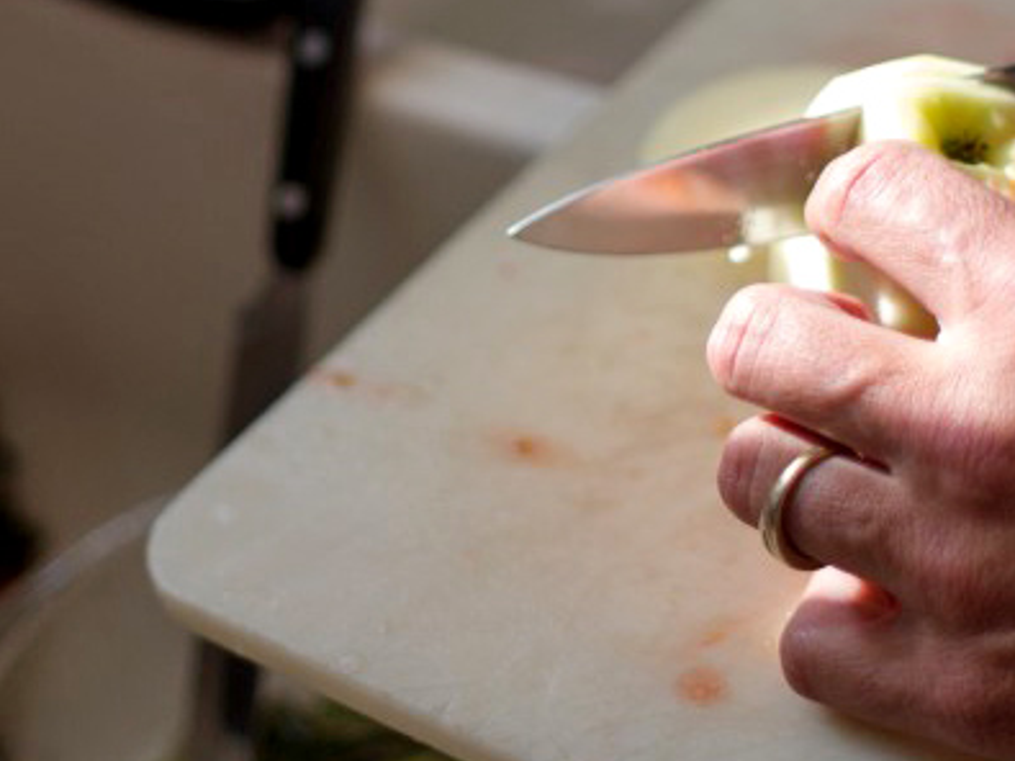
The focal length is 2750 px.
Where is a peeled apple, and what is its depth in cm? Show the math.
Pixel: (931, 124)
Endpoints: (828, 289), (980, 68)
Apparent span = √((980 − 828)² + (289 − 68)²) = 268 px
Actual span ≈ 5.5 cm
Depth = focal length × actual span / apparent span = 2750 × 5.5 / 268 = 56.4 cm
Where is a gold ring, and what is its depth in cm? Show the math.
Pixel: (782, 505)
Endpoints: (779, 559), (800, 453)
Apparent span = √((800 − 779)² + (559 − 453)²) = 108 px
Actual span ≈ 2.0 cm
Depth = focal length × actual span / apparent span = 2750 × 2.0 / 108 = 50.9 cm
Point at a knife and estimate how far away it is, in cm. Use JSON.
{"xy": [281, 330], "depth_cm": 68.6}
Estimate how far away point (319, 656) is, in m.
0.524
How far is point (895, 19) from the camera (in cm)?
68.1
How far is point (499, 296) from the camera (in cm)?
59.7
